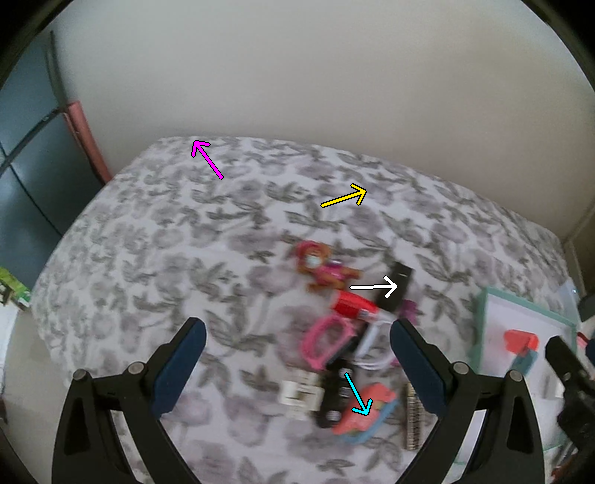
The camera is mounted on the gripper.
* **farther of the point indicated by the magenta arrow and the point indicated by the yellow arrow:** The point indicated by the magenta arrow.
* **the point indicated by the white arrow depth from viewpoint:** 222 millimeters.
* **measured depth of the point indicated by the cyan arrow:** 176 millimeters.
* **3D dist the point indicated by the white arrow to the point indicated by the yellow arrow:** 209 millimeters.
